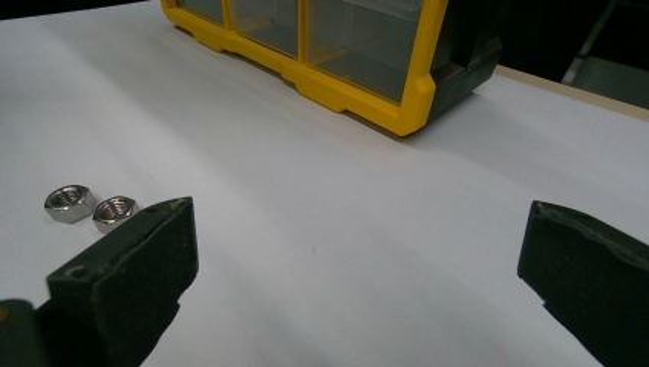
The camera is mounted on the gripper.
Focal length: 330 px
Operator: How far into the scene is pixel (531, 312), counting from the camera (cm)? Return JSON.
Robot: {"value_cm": 16.7}
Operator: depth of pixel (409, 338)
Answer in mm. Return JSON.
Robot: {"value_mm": 155}
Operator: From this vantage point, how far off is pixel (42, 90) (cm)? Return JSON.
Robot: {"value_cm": 31.3}
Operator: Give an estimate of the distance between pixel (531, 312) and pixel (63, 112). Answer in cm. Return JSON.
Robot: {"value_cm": 37.4}
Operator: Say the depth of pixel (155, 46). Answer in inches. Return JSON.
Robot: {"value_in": 15.9}
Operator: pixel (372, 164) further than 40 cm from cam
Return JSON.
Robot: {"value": false}
